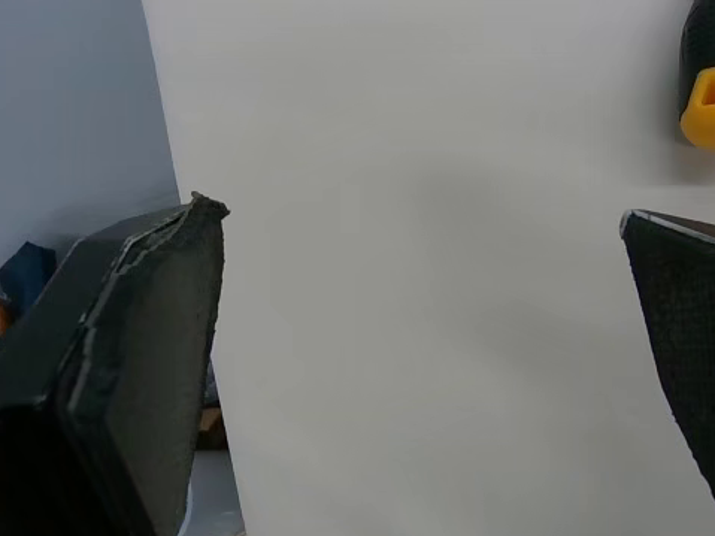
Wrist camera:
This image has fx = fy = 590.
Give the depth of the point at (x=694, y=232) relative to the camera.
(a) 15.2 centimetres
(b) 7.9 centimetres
(b) 7.9 centimetres
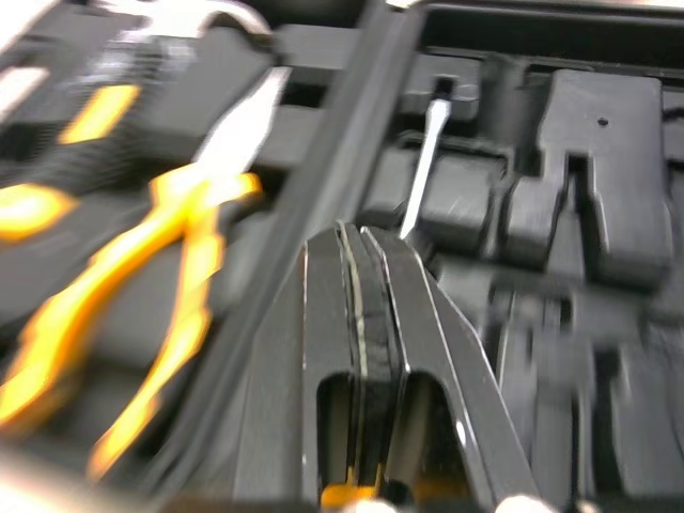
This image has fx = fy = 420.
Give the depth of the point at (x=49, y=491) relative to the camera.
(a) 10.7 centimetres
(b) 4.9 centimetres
(a) 10.7 centimetres
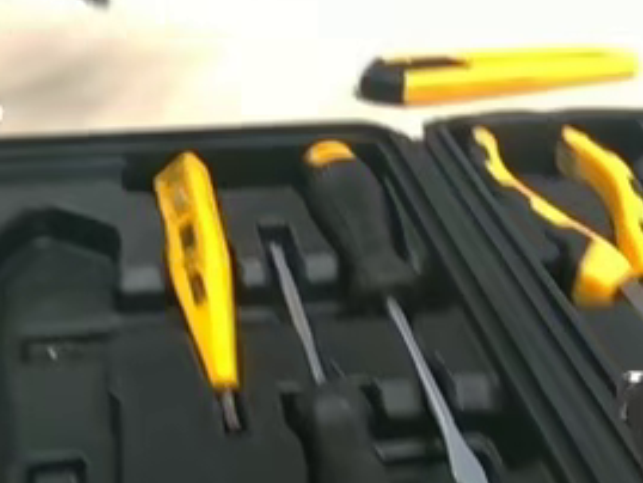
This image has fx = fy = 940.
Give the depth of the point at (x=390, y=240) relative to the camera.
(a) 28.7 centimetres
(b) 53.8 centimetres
(a) 28.7 centimetres
